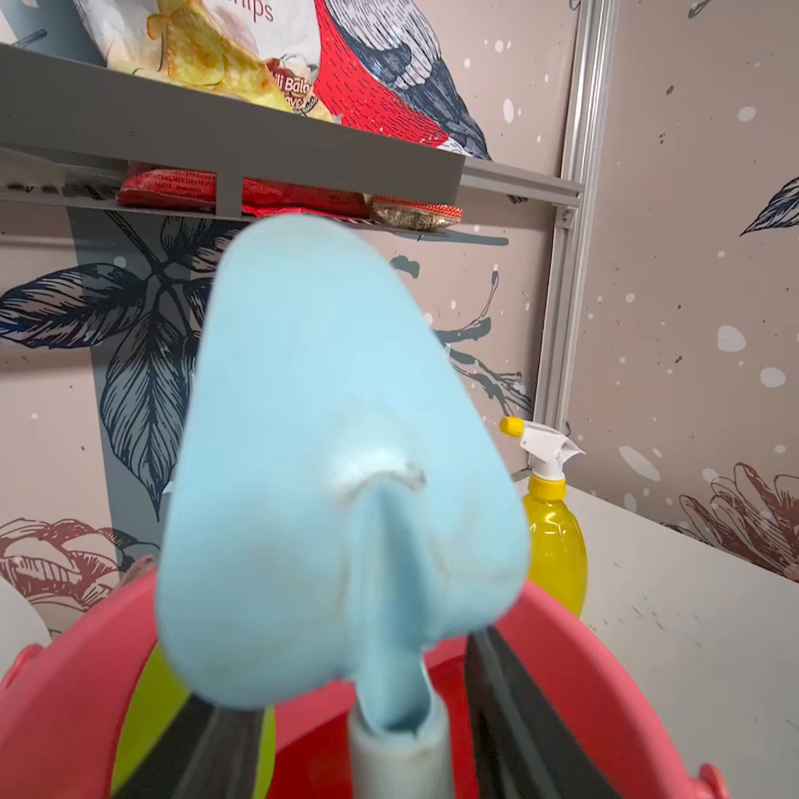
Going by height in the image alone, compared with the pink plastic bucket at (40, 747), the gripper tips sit higher.
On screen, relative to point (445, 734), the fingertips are higher.
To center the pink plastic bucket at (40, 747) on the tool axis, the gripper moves 10.5 cm left and 7.2 cm down.
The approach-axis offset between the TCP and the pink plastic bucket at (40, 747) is 1.7 cm.
